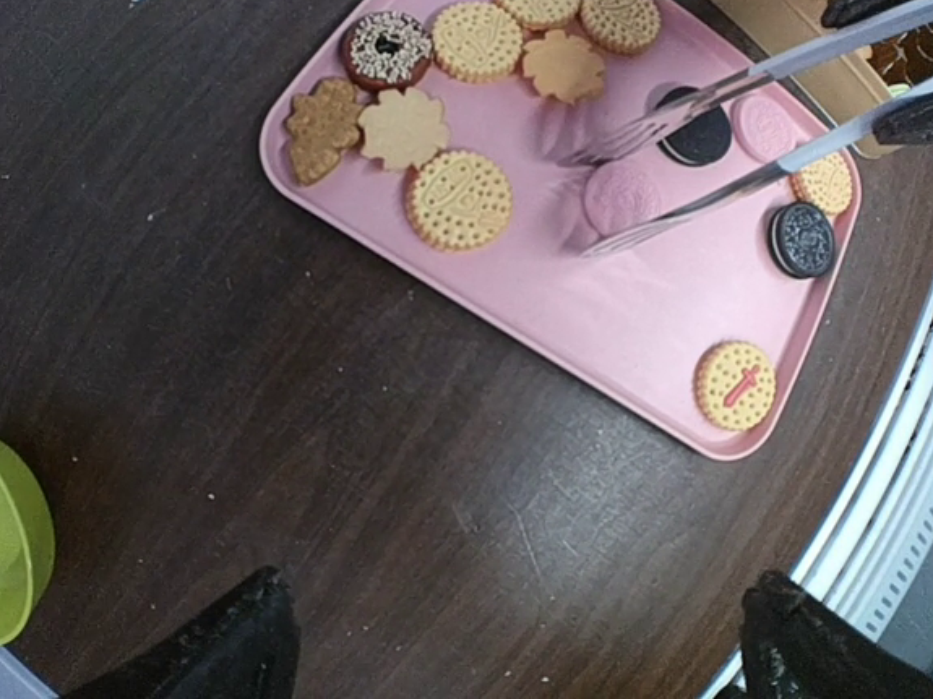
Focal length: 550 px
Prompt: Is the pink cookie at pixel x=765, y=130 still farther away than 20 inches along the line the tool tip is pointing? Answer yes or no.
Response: no

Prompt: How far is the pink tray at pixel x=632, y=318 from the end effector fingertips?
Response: 7.7 inches

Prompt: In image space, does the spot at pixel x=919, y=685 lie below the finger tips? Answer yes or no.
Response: yes

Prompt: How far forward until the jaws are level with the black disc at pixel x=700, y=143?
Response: 9.1 inches

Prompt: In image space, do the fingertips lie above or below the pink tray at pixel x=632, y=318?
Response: below

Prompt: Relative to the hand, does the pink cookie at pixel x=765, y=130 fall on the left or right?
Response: right

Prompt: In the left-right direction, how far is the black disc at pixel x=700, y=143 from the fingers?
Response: right 3.9 inches

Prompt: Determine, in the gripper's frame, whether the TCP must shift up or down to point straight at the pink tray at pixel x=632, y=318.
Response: down

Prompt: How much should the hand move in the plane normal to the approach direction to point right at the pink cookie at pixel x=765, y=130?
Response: right 5.8 inches, up 2.9 inches

